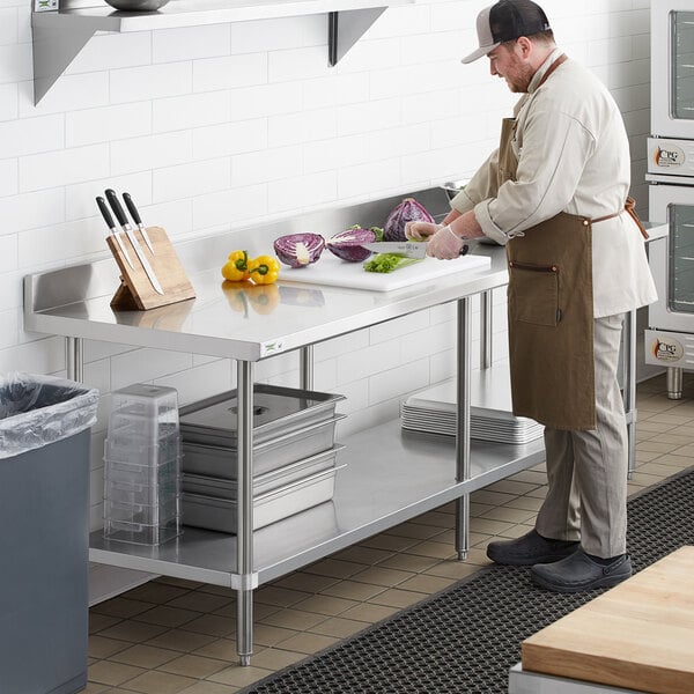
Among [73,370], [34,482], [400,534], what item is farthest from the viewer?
[400,534]

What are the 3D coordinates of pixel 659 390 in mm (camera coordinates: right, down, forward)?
(1514, 210, 10792)

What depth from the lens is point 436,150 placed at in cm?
864

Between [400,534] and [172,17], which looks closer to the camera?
[172,17]

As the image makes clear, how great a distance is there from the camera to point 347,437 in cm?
810

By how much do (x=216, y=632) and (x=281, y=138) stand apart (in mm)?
1835

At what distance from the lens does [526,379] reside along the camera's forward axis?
6774 millimetres

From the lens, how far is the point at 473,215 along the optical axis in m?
6.51

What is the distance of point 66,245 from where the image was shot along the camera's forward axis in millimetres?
6365

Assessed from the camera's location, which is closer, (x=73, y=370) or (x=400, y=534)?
(x=73, y=370)

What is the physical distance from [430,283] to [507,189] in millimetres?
541

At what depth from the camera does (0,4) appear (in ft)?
19.2

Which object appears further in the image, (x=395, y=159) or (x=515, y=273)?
(x=395, y=159)

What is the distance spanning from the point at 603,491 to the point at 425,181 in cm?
217

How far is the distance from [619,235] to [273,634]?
60.4 inches

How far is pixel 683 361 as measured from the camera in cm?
1037

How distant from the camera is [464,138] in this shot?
885 centimetres

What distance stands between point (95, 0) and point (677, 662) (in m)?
3.89

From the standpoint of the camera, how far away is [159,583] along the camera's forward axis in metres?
7.14

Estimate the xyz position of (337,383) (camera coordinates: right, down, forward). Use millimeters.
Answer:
(-36, 132, 8064)

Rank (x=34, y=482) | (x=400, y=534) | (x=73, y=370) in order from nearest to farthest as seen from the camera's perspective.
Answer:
(x=34, y=482) < (x=73, y=370) < (x=400, y=534)

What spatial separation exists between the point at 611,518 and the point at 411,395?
201cm

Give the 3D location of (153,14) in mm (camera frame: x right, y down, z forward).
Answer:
(-512, -879, 5899)
